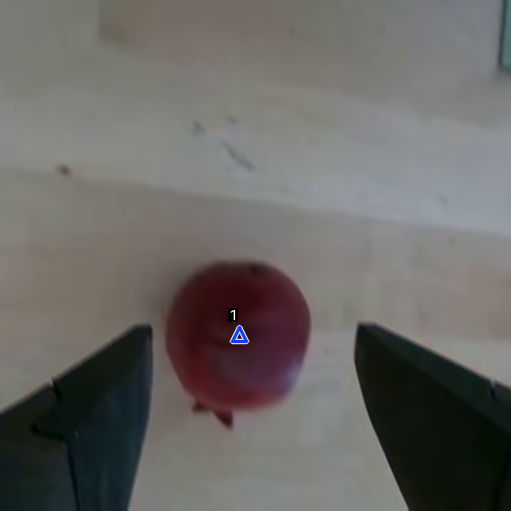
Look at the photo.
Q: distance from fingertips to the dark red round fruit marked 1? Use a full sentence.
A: Distance from the claw tips to the dark red round fruit marked 1 is estimated at 2.3 cm.
